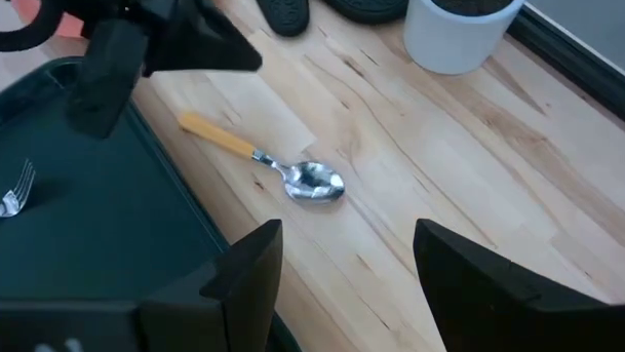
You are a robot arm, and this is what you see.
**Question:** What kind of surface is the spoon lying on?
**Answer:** a light wooden tabletop

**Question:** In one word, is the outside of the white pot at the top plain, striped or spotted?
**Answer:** plain

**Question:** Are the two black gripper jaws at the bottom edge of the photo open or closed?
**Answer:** open

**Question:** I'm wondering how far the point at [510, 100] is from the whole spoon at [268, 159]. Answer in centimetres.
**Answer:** 24.7

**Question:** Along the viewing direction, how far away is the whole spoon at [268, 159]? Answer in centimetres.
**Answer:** 32.9

